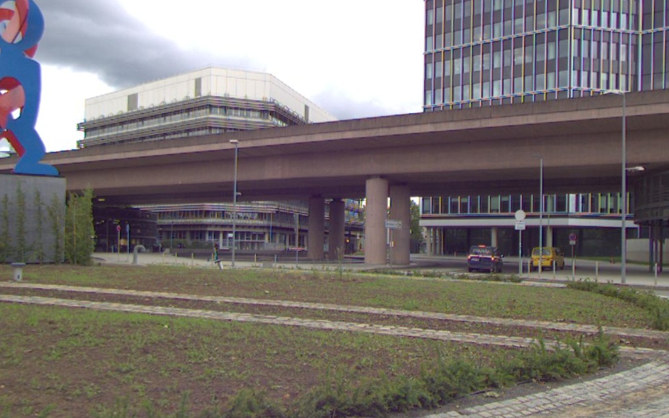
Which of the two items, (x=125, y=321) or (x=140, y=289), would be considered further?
(x=140, y=289)

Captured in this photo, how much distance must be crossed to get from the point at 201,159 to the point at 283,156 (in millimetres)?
10962

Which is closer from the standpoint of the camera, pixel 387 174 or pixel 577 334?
pixel 577 334

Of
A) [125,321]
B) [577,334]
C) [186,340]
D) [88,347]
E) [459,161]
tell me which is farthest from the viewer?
[459,161]

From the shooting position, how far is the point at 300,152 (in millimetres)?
64340

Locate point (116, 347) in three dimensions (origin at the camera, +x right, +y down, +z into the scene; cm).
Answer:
(-220, 133, 654)

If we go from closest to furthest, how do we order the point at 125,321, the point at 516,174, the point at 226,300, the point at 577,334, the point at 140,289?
the point at 125,321 → the point at 577,334 → the point at 226,300 → the point at 140,289 → the point at 516,174

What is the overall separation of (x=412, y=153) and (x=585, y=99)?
15348 mm

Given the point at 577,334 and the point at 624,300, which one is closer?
the point at 577,334

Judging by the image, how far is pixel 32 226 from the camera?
17.6m

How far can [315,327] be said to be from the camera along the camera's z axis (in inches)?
322

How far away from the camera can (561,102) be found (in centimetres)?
4826

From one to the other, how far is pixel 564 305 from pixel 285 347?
272 inches

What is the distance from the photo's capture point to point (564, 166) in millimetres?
55734

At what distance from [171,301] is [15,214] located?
9.31m

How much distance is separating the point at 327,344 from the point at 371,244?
52816 millimetres

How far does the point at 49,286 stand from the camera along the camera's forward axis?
11232 mm

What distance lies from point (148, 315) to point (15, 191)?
10.6 meters

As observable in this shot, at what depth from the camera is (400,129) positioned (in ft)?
181

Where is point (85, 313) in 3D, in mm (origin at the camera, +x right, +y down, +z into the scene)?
(-3162, 1271, 8244)

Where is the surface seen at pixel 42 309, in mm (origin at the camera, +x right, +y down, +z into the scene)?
(-3812, 1262, 8458)

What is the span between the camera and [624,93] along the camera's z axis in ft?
152

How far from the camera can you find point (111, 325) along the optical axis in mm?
7647
